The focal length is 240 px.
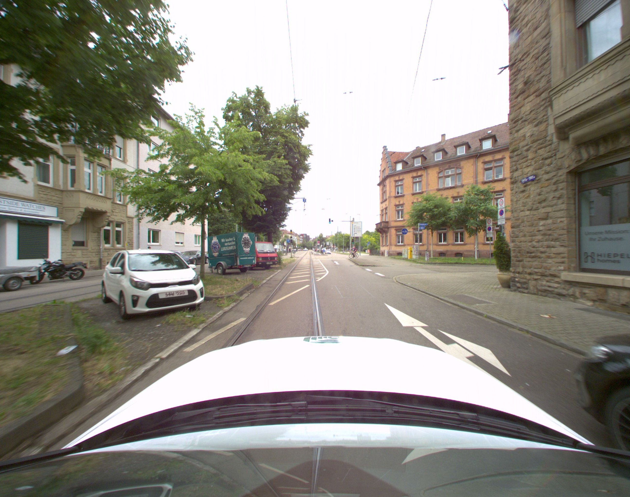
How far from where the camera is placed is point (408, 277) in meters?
12.4

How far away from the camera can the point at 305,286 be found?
9364 millimetres

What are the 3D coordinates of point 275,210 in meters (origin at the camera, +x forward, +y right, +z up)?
(18.34, -3.44, 2.86)

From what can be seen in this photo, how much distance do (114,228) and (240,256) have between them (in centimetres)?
1351

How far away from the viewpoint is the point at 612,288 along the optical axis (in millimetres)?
5065

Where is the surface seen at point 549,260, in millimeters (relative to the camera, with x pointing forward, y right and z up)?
(6432, 6268, -350)

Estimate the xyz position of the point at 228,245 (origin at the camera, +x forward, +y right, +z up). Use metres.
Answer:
(13.06, -5.05, 0.10)

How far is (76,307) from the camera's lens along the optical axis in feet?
19.5

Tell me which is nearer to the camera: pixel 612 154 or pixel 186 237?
pixel 612 154

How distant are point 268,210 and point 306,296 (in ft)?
37.5

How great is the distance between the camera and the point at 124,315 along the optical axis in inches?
193

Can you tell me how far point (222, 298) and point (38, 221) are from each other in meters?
14.7

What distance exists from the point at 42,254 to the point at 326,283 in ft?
54.6

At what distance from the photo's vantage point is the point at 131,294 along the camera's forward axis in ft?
16.0

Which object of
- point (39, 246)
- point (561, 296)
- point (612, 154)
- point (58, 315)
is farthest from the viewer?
point (39, 246)

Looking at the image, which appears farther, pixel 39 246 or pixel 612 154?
pixel 39 246

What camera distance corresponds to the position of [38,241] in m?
13.3

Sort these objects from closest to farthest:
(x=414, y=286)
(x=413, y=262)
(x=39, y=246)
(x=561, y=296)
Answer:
(x=561, y=296)
(x=414, y=286)
(x=39, y=246)
(x=413, y=262)

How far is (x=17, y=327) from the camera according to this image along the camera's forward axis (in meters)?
3.98

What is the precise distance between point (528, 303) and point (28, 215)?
2246 cm

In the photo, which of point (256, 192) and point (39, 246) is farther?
point (39, 246)

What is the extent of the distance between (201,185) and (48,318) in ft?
15.9

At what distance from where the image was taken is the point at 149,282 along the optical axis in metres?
5.21
